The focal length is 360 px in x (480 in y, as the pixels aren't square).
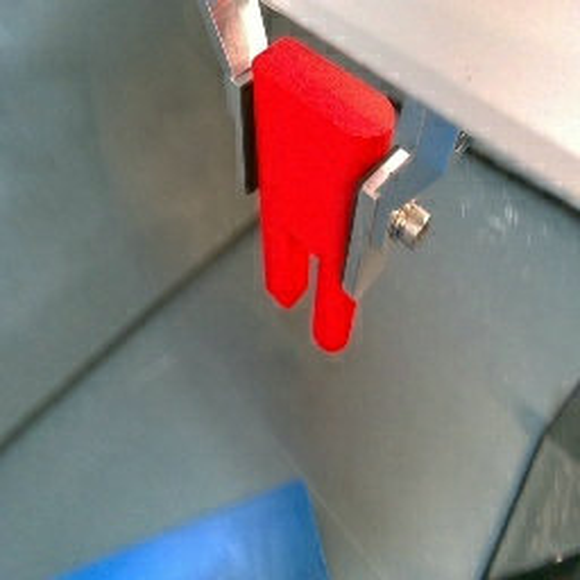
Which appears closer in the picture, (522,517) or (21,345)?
(522,517)

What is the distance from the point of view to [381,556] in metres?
0.170

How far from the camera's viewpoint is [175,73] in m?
0.235

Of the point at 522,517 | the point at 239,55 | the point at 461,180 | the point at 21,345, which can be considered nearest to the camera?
the point at 239,55

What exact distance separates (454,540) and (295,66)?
17.7 centimetres

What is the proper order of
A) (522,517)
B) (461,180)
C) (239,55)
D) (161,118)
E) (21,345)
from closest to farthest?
1. (239,55)
2. (522,517)
3. (21,345)
4. (161,118)
5. (461,180)

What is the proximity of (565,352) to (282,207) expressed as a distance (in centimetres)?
19.8

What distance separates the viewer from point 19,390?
19.6 cm

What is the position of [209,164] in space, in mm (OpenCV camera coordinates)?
(-52, -67, 249)

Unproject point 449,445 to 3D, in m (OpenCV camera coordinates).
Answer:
(0.092, 0.063, 0.194)

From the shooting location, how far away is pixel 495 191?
28.8cm

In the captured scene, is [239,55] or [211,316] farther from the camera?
[211,316]

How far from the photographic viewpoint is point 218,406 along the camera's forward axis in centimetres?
20.8

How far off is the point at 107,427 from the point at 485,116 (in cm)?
21.3

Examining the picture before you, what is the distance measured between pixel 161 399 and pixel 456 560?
16.8 cm

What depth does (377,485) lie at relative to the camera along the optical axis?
0.185 metres

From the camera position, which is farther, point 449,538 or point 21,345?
point 21,345

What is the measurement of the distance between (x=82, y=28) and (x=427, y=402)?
261 millimetres

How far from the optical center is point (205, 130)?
247mm

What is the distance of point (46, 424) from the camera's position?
0.204 meters

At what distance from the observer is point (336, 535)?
175mm

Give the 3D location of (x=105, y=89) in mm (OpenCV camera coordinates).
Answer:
(-108, -93, 214)

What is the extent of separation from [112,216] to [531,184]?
1.032ft
